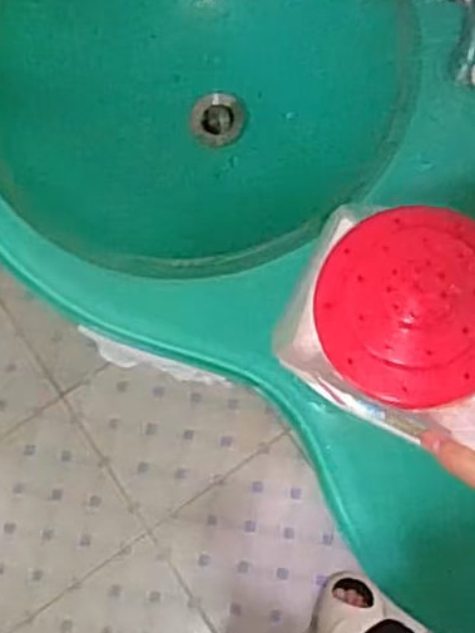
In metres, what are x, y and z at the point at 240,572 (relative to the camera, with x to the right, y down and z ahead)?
(0.010, 0.434, 1.362)

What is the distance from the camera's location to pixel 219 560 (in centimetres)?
137.3

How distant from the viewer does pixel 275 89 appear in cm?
83.0

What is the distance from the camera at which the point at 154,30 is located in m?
0.81

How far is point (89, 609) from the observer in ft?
4.52

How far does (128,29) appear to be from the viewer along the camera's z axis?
808 millimetres

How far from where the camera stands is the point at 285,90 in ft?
2.72

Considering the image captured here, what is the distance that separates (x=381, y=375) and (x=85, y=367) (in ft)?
3.48

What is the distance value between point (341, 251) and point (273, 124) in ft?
1.31

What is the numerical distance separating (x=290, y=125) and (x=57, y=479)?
85.9 cm

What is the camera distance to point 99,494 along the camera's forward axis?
4.694 ft

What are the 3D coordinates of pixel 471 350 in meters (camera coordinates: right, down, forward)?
(0.135, 0.019, 0.443)

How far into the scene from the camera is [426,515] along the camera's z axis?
2.012 feet

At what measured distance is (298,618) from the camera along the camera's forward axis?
132.7 cm

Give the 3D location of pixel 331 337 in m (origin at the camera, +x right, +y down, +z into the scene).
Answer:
(0.057, 0.013, 0.464)
